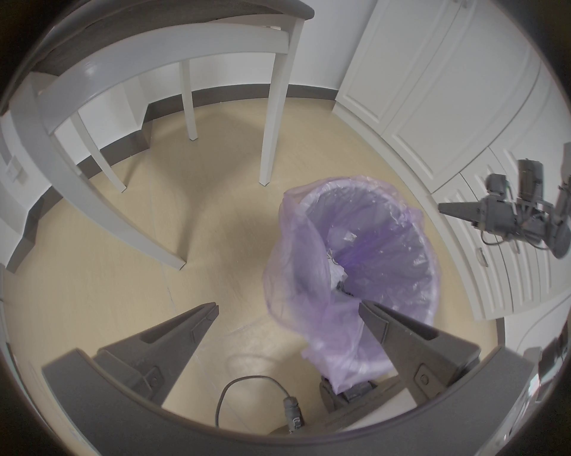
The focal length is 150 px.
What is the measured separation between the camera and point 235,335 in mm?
286

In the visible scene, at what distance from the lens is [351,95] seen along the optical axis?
2.204 ft

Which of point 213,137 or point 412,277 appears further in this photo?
point 213,137

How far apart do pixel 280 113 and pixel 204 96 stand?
27.27 inches

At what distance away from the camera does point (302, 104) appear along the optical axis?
824 mm

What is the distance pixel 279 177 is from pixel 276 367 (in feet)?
1.74

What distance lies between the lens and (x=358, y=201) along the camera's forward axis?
21.1cm

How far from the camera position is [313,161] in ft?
1.87

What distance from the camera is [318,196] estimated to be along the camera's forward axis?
176 mm

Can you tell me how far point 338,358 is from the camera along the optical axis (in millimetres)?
103

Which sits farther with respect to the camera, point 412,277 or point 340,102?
point 340,102

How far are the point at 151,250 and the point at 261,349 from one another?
0.30 meters

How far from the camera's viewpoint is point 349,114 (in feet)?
2.51

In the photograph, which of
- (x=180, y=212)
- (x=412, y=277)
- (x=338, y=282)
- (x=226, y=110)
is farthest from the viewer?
(x=226, y=110)

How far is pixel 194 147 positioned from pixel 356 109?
87.3cm

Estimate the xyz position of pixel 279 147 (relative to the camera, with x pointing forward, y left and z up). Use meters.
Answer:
(0.569, 0.023, 0.326)

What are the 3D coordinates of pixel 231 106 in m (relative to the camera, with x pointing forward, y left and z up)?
(0.662, 0.289, 0.661)

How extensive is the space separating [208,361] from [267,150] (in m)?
0.51

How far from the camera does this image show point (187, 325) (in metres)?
0.06

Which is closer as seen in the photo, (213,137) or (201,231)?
(201,231)

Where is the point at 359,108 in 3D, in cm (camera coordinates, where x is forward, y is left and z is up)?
(68.3, -41.8, 69.0)

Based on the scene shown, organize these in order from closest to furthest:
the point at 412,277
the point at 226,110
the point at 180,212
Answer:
the point at 412,277
the point at 180,212
the point at 226,110

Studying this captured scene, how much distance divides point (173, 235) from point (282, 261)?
357 millimetres
